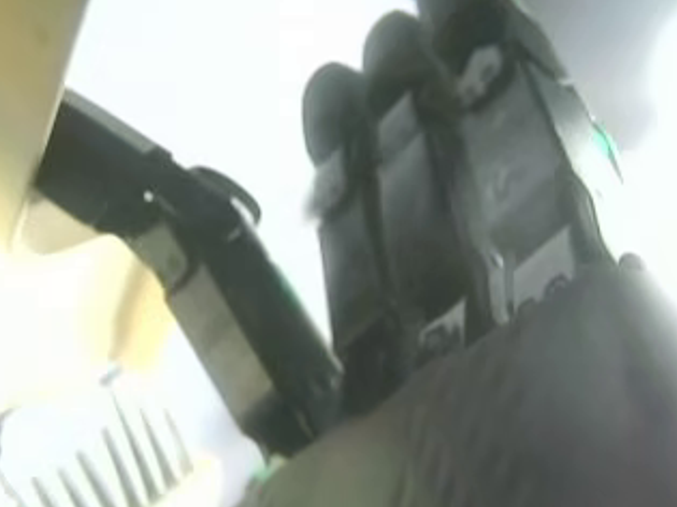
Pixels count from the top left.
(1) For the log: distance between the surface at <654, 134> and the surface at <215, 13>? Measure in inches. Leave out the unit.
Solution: 10.1
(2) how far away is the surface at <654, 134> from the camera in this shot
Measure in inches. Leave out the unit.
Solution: 14.5
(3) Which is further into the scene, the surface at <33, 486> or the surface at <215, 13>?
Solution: surface at <33, 486>
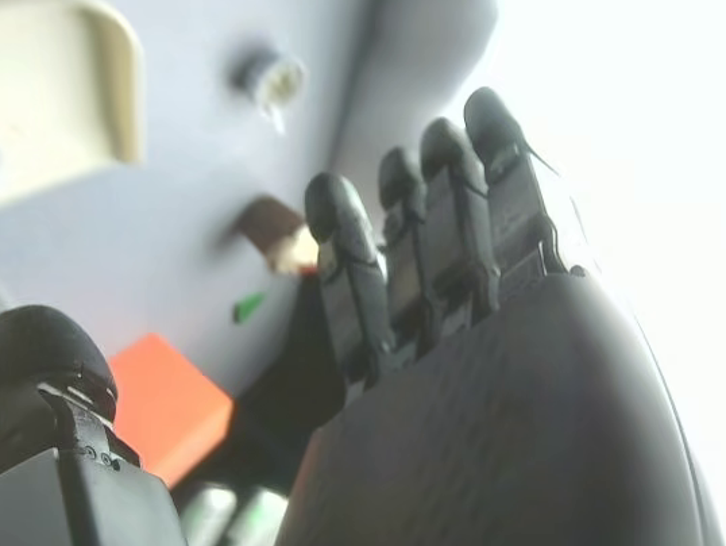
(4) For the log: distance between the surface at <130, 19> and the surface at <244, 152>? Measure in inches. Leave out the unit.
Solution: 5.5
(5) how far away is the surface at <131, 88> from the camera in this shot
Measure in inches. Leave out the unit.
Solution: 8.7
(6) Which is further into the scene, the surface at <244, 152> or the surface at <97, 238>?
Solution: surface at <244, 152>
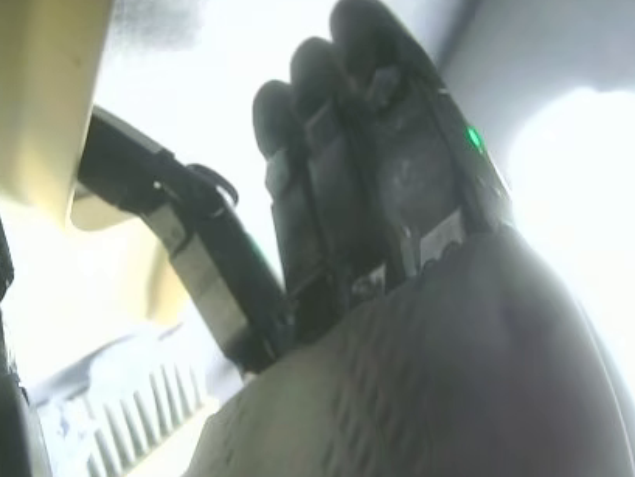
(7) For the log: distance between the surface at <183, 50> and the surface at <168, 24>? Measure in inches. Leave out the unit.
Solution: 0.6
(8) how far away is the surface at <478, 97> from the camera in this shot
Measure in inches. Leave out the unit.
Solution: 15.5
